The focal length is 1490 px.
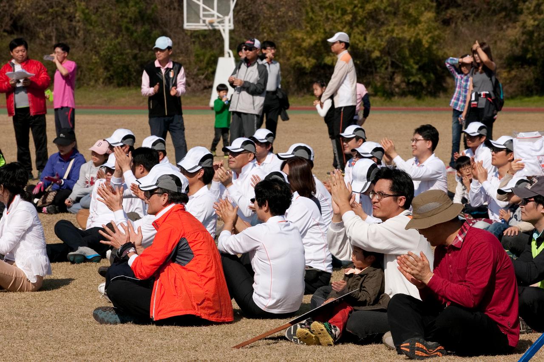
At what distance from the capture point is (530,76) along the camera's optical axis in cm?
7231

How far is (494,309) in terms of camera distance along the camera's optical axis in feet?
28.1

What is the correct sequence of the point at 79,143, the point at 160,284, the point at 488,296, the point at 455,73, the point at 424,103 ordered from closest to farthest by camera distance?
the point at 488,296 < the point at 160,284 < the point at 455,73 < the point at 79,143 < the point at 424,103

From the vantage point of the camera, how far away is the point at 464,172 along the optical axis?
17.5 m

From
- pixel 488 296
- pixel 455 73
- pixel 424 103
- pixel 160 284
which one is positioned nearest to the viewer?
pixel 488 296

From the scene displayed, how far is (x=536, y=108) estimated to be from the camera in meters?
62.3

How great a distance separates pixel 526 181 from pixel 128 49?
66.9m

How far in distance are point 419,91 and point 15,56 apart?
49440mm

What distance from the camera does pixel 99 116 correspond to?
168ft

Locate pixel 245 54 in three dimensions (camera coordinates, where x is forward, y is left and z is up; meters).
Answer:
(23.81, 0.43, 2.01)

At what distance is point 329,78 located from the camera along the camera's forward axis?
76.4m

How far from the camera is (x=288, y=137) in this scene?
38094mm

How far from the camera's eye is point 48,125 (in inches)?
1716

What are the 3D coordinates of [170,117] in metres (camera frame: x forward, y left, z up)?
(23.16, 1.58, 0.99)

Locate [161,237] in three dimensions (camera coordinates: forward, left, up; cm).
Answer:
(1004, 74, -38)

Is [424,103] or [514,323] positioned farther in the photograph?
[424,103]

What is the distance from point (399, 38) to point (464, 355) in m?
63.8

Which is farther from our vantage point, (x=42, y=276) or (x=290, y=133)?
(x=290, y=133)

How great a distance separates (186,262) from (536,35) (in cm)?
6391

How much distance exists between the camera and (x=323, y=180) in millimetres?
24453

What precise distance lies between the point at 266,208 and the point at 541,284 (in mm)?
2033

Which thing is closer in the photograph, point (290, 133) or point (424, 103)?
point (290, 133)

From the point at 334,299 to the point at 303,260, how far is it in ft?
3.74
